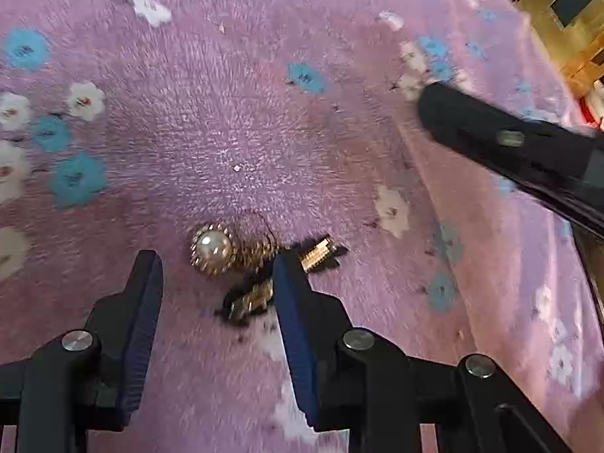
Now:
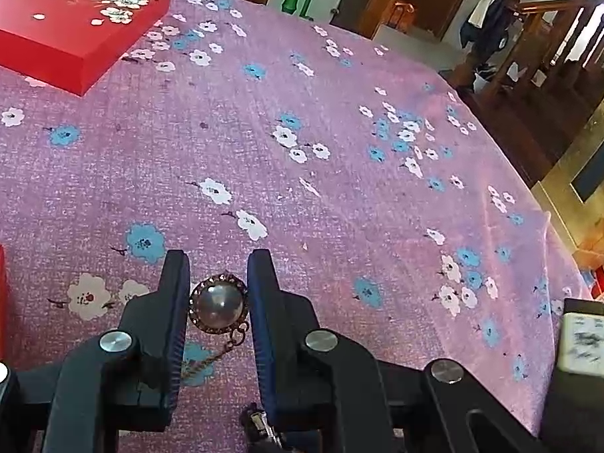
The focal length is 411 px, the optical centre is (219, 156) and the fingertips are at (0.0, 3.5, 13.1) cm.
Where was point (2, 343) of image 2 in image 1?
out of view
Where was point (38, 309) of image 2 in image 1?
out of view
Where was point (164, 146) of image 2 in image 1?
out of view
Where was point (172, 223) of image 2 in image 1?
[56, 22]
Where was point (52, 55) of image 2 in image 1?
out of view
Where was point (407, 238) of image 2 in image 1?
[354, 19]
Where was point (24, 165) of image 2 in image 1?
out of view
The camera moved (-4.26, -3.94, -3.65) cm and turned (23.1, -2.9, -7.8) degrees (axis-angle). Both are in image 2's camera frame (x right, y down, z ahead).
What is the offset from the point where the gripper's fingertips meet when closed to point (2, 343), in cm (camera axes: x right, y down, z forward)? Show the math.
In image 1: out of view, so can't triangulate
Depth by eye ≈ 14.8 cm
Right of the camera ≈ -9.5 cm
Down from the camera ≈ 8.2 cm
Offset = (right, down, depth) - fingertips = (-9.5, 8.2, 14.8) - (0.0, 3.5, 13.1) = (-9.5, 4.7, 1.7) cm
Between the fingers? no
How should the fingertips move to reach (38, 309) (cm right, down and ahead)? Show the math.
In image 1: out of view, so can't triangulate
Depth by eye ≈ 18.5 cm
Right of the camera ≈ -9.3 cm
Down from the camera ≈ 7.8 cm
Offset = (right, down, depth) - fingertips = (-9.3, 7.8, 18.5) - (0.0, 3.5, 13.1) = (-9.3, 4.3, 5.4) cm
Between the fingers? no
